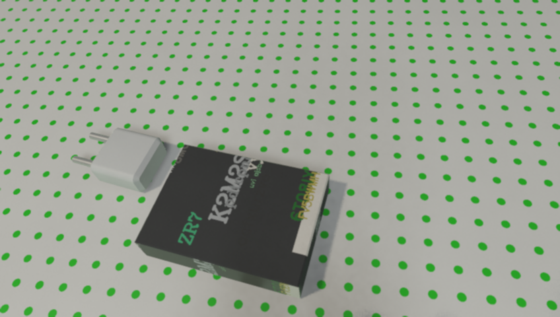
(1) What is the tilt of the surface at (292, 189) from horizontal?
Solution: Approximately 0 deg.
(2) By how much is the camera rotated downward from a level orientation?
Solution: Approximately 56 deg.
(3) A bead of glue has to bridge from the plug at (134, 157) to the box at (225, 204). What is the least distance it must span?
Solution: Approximately 0.7in.
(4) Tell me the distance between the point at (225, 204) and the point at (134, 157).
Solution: Approximately 2.6in.
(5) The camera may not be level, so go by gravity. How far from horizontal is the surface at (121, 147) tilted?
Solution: Approximately 0 deg.
